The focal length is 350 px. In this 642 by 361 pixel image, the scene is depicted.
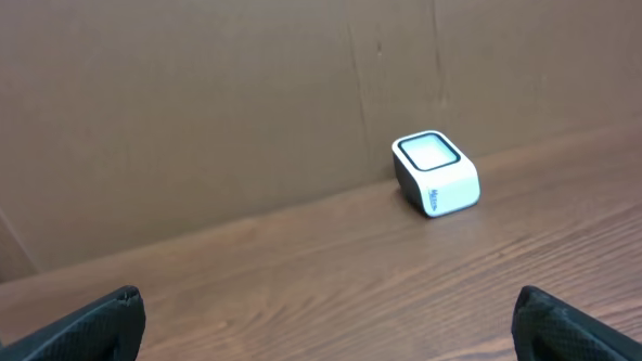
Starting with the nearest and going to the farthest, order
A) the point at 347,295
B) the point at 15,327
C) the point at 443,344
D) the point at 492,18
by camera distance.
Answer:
the point at 443,344 < the point at 347,295 < the point at 15,327 < the point at 492,18

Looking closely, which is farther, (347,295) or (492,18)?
(492,18)

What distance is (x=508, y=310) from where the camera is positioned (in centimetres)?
8.7

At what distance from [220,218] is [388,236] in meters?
0.328

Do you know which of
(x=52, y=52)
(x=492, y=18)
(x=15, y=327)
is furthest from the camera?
(x=492, y=18)

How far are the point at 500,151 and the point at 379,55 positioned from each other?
0.300m

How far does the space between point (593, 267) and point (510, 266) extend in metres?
0.077

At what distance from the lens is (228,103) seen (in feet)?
1.918

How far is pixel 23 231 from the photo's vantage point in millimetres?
621

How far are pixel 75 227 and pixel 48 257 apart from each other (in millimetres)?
85

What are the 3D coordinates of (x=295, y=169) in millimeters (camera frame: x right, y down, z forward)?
(-46, -20, 640)

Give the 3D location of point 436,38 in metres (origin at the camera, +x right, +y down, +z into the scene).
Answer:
(0.193, -0.237, 0.586)

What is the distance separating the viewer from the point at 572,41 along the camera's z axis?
616mm

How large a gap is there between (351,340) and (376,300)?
57 mm

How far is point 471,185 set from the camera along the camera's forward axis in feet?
1.632

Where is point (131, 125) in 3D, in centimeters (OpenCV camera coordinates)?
(-31.2, -9.1, 57.9)

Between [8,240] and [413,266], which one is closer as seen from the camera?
[413,266]

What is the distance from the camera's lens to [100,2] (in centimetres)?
51.0

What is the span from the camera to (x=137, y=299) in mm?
92

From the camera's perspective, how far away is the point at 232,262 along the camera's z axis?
510 mm

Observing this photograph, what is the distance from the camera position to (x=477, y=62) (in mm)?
609

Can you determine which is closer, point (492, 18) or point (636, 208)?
point (636, 208)

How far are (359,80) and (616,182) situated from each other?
40.4 cm
